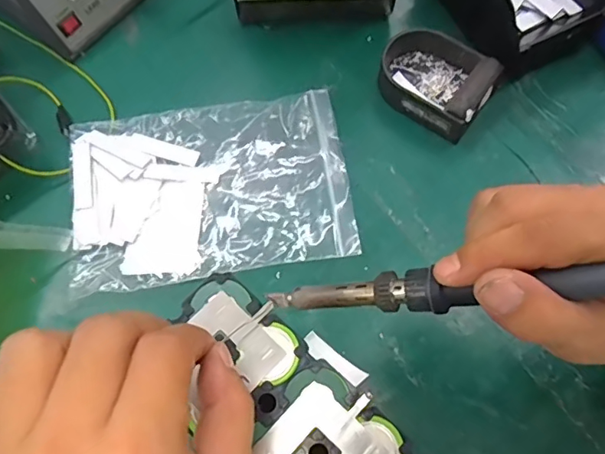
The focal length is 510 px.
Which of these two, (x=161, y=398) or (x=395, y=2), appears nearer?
(x=161, y=398)

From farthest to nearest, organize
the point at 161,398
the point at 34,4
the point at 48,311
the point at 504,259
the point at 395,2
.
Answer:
the point at 395,2
the point at 34,4
the point at 48,311
the point at 504,259
the point at 161,398

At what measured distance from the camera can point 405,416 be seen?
37.2 centimetres

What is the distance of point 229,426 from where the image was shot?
19.8cm

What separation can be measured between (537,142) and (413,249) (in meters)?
0.155

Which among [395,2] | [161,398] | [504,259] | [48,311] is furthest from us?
[395,2]

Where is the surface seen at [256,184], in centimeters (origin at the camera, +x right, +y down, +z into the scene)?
(-3.9, -3.5, 45.5)

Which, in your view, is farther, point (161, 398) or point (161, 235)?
point (161, 235)

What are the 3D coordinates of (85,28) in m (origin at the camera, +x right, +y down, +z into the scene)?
(-0.204, -0.186, 0.516)

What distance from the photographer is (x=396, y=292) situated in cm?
23.5

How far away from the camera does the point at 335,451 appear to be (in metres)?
0.239

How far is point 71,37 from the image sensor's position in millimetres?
510

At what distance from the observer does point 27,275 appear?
1.437ft

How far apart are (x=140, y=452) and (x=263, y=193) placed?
0.316 m

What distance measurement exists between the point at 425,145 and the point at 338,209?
0.114 metres

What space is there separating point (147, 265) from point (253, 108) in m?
0.170

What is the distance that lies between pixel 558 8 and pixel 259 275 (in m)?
0.366

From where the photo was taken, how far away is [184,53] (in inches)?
21.01

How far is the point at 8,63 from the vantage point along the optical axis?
53.1 centimetres

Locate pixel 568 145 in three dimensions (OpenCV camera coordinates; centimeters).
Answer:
(23.8, -7.2, 45.0)

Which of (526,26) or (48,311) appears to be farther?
(526,26)

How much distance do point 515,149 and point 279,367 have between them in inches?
12.33

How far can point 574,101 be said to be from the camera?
470 millimetres
